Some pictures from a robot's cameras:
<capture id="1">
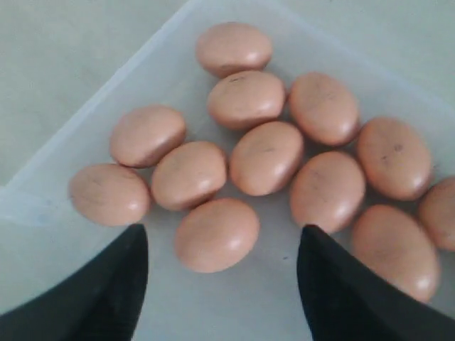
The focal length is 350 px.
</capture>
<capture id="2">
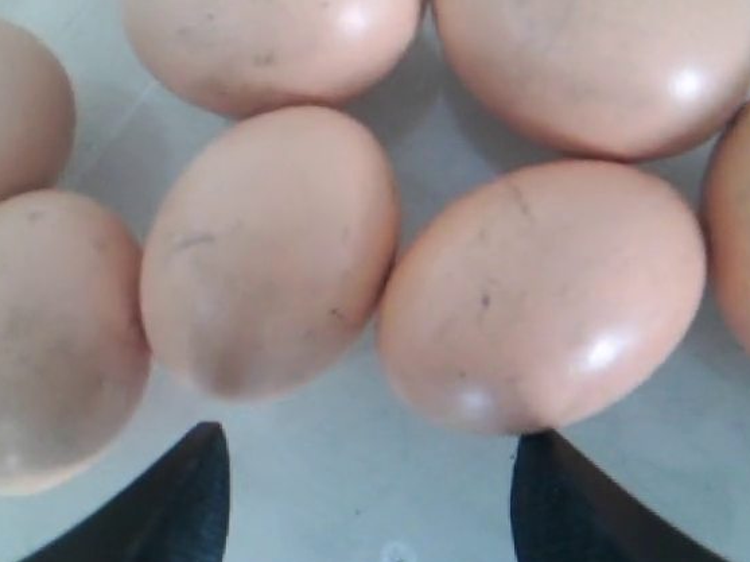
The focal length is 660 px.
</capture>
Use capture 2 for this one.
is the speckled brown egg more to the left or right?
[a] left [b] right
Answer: b
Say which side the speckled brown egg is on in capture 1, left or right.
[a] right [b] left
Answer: b
